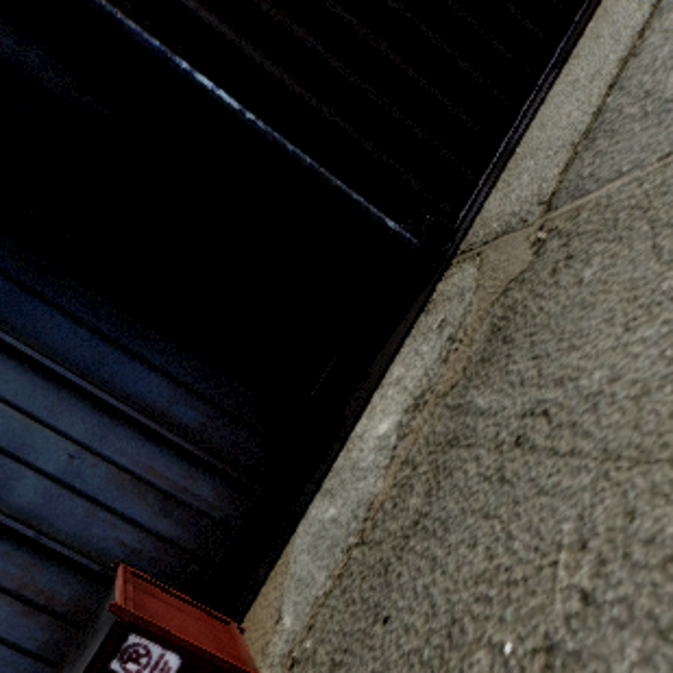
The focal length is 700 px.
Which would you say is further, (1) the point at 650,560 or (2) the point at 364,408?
(2) the point at 364,408

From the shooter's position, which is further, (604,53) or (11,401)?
(604,53)

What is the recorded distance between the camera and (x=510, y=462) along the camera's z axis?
3.79m

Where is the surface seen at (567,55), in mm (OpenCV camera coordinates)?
(2558, -3055, 7762)

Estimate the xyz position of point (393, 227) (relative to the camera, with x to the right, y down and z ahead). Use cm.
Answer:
(59, -106, 702)

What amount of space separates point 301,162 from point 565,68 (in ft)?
10.4

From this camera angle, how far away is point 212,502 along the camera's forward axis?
21.0 feet

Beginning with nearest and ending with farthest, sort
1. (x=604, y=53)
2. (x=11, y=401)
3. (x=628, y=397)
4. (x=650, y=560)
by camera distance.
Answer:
(x=650, y=560) < (x=628, y=397) < (x=11, y=401) < (x=604, y=53)

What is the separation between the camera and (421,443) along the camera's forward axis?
16.4 feet

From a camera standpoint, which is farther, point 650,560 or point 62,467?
point 62,467

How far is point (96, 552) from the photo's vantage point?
6063 mm

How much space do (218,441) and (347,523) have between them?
1740 mm

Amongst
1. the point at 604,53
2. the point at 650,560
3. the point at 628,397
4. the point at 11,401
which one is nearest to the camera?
the point at 650,560

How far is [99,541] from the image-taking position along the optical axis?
19.9 feet

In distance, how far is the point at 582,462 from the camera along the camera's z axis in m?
3.24

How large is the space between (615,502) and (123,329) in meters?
4.70

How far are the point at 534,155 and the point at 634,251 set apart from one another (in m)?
3.02

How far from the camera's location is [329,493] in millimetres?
6050

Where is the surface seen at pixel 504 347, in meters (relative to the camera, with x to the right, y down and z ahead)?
(1.17, 0.09, 4.76)

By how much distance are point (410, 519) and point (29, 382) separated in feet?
11.8

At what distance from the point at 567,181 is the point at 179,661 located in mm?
4599

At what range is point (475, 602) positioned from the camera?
330 centimetres

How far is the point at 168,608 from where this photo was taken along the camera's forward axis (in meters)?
5.24
